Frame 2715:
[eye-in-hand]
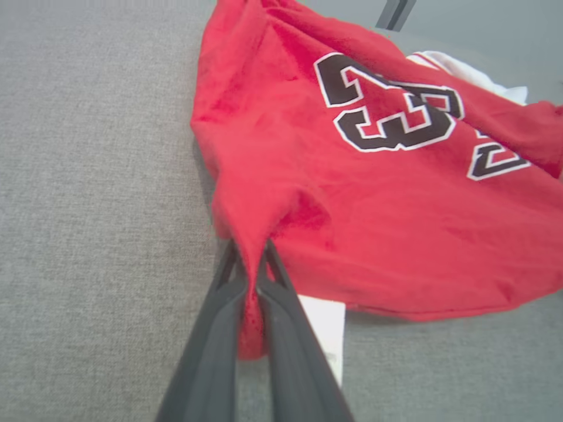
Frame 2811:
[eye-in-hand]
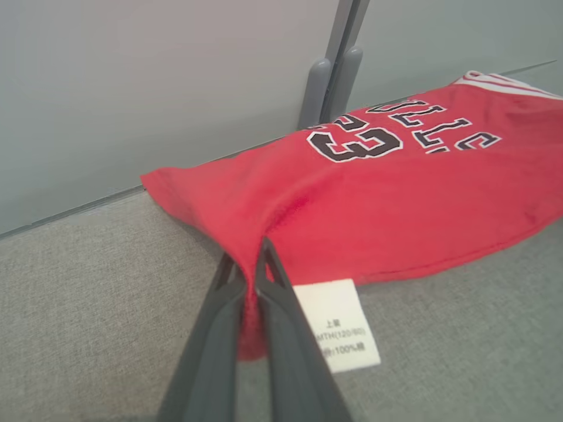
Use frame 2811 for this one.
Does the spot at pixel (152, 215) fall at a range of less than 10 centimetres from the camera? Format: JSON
{"result": false}

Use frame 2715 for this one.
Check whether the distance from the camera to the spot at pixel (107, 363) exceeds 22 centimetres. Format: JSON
{"result": false}

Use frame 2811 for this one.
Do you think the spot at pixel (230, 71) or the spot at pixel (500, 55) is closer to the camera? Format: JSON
{"result": "spot at pixel (230, 71)"}

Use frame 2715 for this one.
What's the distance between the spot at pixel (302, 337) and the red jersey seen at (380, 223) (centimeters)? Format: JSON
{"result_cm": 12.3}

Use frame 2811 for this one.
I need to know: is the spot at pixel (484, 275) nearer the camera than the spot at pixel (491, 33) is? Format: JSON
{"result": true}

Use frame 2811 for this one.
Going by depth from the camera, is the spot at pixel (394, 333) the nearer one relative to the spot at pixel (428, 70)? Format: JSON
{"result": true}

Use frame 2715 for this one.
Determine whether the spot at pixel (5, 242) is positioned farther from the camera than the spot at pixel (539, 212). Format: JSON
{"result": false}

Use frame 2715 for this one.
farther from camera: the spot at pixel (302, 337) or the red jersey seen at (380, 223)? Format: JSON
{"result": "red jersey seen at (380, 223)"}

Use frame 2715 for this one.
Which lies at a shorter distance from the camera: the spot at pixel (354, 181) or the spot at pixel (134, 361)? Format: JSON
{"result": "spot at pixel (134, 361)"}

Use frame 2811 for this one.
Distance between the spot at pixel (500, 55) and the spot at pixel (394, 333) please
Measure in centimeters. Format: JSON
{"result_cm": 81.8}

